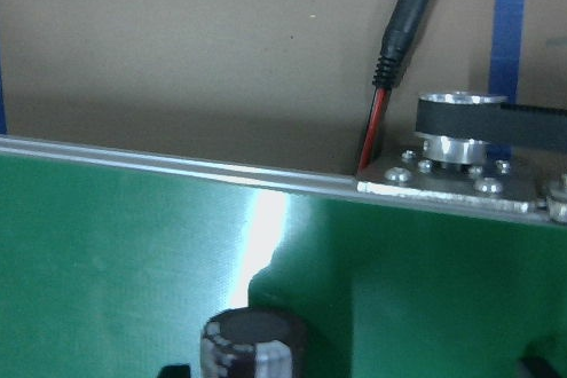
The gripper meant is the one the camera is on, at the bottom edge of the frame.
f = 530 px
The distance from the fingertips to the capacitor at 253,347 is 3.8 cm.
